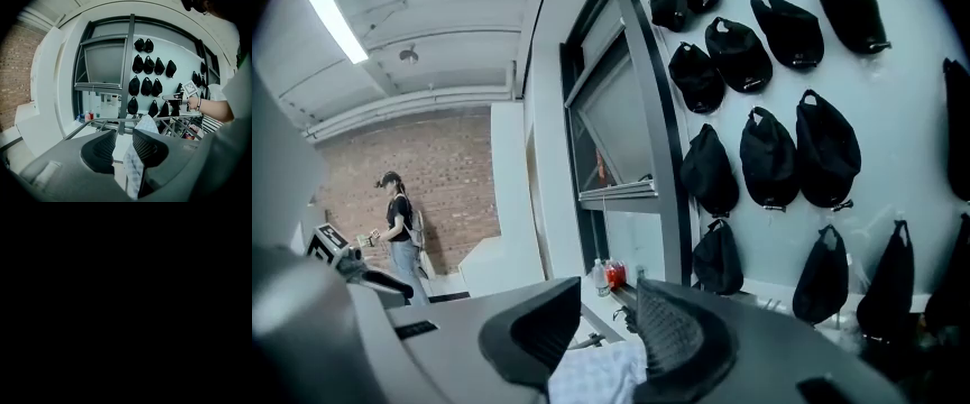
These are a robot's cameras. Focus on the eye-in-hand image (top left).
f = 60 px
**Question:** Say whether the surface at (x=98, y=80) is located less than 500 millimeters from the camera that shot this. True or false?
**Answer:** False

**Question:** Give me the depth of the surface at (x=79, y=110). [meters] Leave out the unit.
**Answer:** 1.045

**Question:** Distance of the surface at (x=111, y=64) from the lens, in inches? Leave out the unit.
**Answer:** 36.3

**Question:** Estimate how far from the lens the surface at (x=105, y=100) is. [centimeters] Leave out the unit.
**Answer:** 104.3

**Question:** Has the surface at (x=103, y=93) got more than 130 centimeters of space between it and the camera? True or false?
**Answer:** False

